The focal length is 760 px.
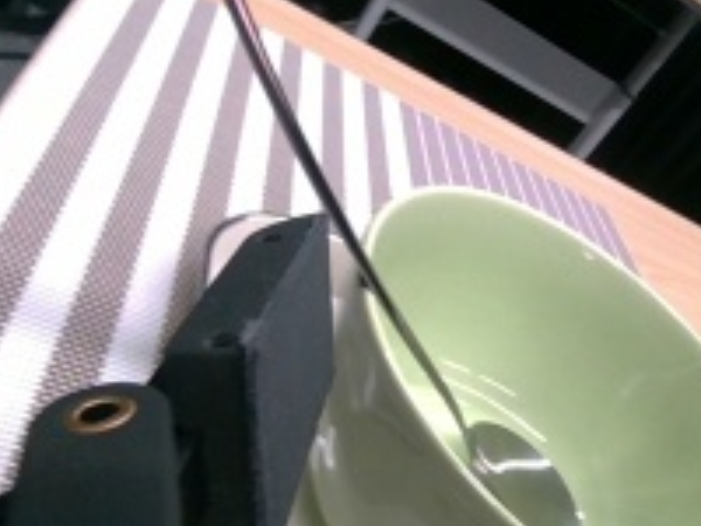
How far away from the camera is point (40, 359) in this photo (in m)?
0.188

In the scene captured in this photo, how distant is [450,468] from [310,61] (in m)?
0.297

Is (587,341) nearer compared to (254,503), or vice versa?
(254,503)

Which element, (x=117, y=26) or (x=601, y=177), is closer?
(x=117, y=26)

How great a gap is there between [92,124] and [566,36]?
218.9 centimetres

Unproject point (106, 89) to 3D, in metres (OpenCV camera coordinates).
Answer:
(-0.085, -0.062, 0.281)

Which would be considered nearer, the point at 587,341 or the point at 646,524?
the point at 646,524

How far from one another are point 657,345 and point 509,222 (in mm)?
57

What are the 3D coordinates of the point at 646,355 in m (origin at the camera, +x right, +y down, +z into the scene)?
(0.087, 0.028, 0.216)

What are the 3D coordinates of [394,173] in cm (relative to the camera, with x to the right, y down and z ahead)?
(2.1, -4.1, 34.7)

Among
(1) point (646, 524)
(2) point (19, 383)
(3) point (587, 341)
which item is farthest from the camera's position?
(3) point (587, 341)

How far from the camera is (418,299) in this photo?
213 mm

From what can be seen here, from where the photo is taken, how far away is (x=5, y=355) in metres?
0.184

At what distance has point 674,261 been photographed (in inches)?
17.97

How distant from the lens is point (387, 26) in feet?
7.859

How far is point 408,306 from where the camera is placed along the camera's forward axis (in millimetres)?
211

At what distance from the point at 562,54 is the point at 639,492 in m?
2.011

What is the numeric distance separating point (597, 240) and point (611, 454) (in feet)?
0.711

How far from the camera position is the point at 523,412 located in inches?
9.10

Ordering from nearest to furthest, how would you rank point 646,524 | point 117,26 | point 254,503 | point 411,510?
point 254,503, point 411,510, point 646,524, point 117,26

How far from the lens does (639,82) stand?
6.710ft

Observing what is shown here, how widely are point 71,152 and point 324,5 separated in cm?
218.9

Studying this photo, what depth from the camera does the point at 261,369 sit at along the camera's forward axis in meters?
0.074
